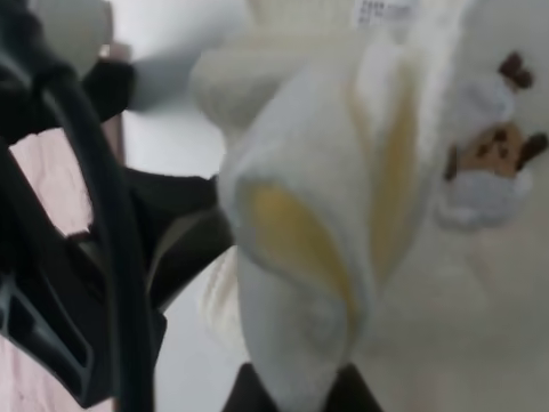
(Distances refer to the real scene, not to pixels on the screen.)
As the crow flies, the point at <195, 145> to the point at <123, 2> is 6 cm.
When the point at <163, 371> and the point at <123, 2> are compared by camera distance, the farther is the point at <163, 371>.
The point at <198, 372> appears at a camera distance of 29 cm.
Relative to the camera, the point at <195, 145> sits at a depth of 26 cm.
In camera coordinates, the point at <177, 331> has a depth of 29 cm.
